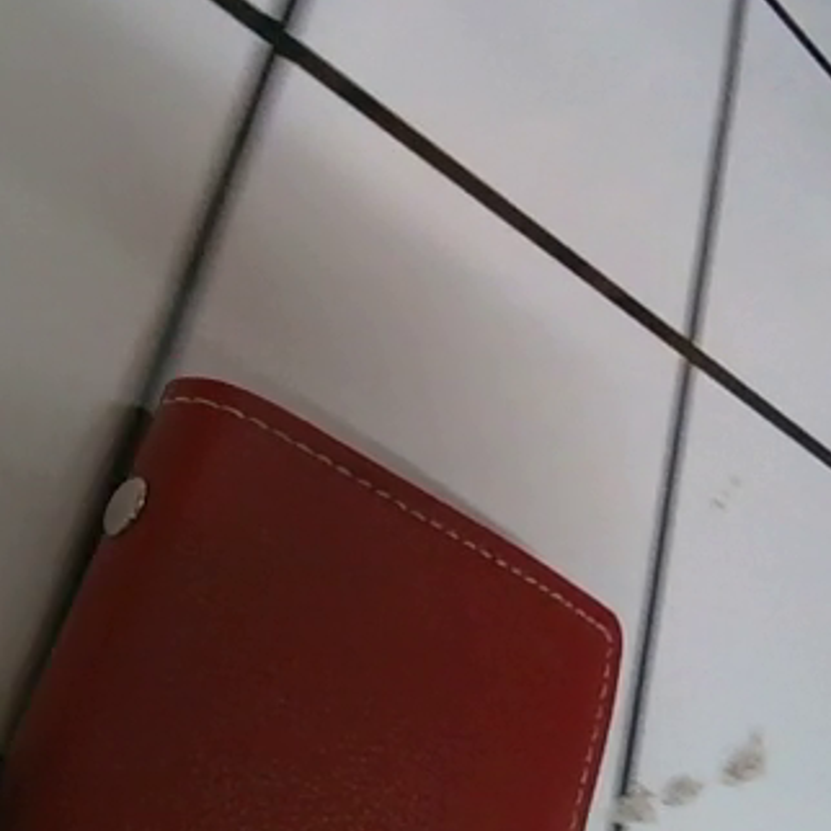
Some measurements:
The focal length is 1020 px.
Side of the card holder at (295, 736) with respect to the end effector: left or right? left
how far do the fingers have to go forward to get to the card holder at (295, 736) about 13 mm
